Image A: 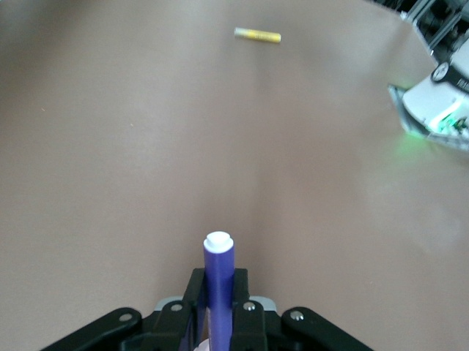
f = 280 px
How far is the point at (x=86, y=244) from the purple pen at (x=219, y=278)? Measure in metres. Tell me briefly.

It comes to 0.277 meters.

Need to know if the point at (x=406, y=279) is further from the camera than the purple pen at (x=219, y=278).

yes

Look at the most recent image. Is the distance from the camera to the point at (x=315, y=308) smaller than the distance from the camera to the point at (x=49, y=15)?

yes

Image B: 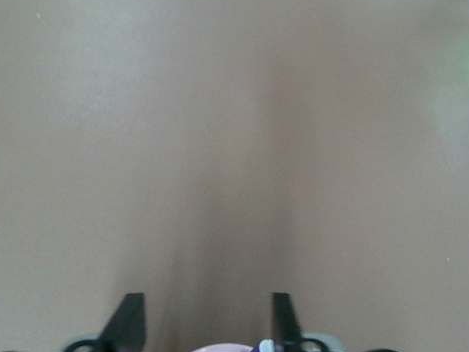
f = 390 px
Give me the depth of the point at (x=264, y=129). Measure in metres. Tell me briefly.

About 0.388 meters.

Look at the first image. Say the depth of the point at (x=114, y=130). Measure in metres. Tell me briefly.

The camera is 0.460 meters from the point at (x=114, y=130).

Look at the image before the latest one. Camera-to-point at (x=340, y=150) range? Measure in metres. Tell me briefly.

It's about 0.594 meters away.

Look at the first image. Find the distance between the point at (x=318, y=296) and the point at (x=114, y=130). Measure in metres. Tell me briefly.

Around 0.408 meters, point to point.

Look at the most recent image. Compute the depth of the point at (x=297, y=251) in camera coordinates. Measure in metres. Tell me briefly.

It's about 0.338 meters away.

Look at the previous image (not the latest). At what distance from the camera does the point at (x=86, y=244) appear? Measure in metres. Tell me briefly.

The camera is 0.356 meters from the point at (x=86, y=244).

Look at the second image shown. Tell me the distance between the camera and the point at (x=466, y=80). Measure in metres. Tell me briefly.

That's 0.511 meters.

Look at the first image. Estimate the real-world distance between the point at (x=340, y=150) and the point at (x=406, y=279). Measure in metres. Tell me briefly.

approx 0.268 meters

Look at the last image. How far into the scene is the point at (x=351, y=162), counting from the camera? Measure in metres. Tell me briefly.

0.398 meters.

